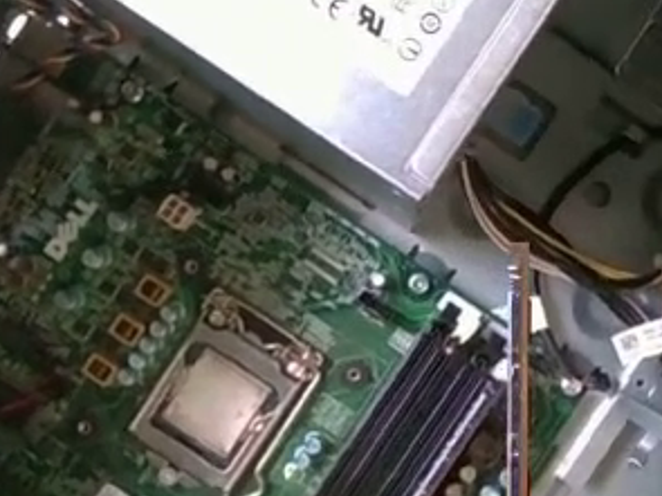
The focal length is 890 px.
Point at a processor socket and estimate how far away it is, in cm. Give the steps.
Position in the image: (230, 393)
Endpoints: (186, 473), (277, 324)
Apparent size = sqrt((277 - 186)^2 + (473 - 324)^2) = 175 px
Physical size ≈ 6.8 cm
Depth = focal length * physical size / apparent size = 890 * 6.8 / 175 = 34.6 cm
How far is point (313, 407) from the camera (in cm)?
34.7
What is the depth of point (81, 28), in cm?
30.2
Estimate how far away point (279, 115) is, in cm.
22.3
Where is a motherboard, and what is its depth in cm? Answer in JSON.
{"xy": [185, 423], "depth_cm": 34.1}
